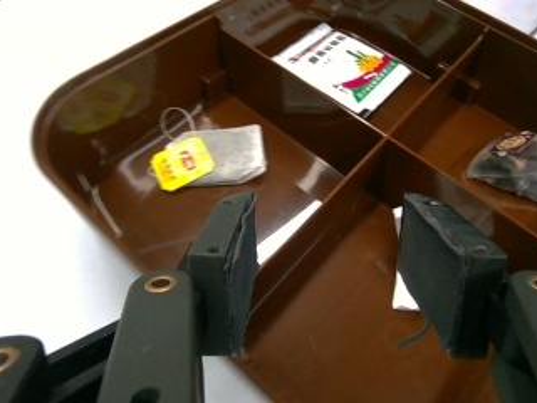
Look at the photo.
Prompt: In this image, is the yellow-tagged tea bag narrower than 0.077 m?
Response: yes

